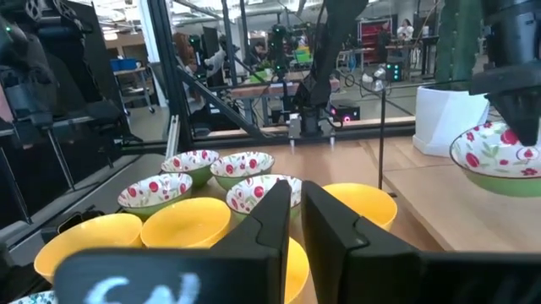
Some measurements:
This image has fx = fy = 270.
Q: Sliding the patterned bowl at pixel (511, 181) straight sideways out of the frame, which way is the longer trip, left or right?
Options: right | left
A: left
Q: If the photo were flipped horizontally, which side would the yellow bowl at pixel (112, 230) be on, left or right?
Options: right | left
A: right
